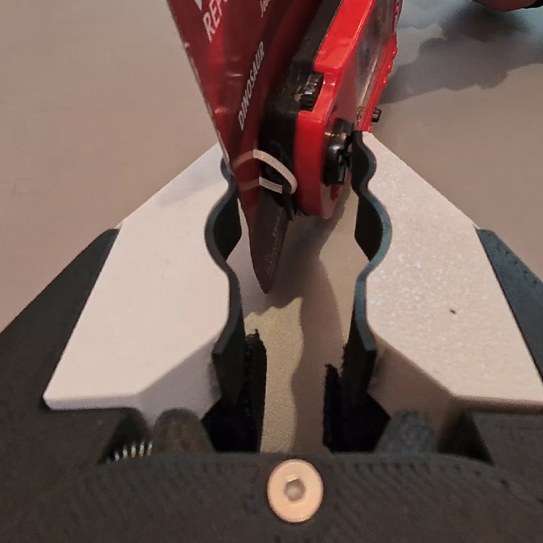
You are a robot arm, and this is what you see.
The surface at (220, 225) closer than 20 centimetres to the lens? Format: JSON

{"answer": true}

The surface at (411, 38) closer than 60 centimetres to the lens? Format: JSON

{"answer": true}

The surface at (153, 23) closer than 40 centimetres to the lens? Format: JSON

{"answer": true}

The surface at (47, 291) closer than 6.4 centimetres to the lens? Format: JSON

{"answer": false}

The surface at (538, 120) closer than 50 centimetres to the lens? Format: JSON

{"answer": true}

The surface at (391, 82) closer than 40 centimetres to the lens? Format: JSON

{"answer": true}

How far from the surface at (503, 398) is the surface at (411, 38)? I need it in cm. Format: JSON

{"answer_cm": 26.6}

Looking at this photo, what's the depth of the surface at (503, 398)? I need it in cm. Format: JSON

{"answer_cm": 6.5}

